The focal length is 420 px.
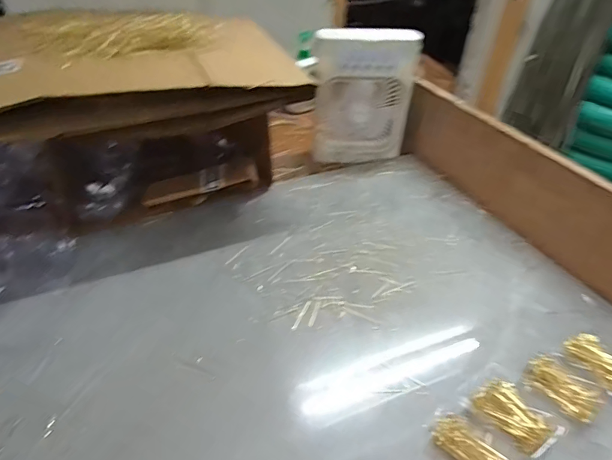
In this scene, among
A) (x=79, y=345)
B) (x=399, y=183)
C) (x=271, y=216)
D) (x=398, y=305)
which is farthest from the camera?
(x=399, y=183)

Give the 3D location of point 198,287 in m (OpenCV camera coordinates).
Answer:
(-0.153, 0.081, 0.585)

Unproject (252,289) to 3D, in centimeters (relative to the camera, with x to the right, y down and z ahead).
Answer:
(-7.7, 8.4, 59.3)

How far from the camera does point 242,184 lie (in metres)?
0.724

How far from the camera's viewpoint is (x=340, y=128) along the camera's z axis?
2.993 ft

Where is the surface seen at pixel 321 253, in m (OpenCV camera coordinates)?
(0.023, 0.037, 0.662)

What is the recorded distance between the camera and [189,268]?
2.038ft

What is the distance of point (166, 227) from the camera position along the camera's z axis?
0.680m

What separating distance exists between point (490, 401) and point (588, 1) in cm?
141.3

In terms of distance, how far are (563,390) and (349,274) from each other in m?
0.284

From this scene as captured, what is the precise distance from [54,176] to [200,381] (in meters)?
0.463

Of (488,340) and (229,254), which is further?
(229,254)

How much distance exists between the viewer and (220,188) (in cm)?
71.6

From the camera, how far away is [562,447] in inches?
17.05

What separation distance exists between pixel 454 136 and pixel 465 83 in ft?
3.448

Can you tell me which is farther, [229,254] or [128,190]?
[128,190]

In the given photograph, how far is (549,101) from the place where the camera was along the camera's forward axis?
1.493m

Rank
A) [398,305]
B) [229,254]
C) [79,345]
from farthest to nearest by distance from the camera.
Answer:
[229,254]
[398,305]
[79,345]

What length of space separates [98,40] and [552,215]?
0.726m

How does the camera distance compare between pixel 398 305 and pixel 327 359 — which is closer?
pixel 327 359

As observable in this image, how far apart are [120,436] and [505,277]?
1.788 ft

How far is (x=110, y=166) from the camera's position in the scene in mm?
759

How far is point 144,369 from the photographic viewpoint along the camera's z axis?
0.479 m
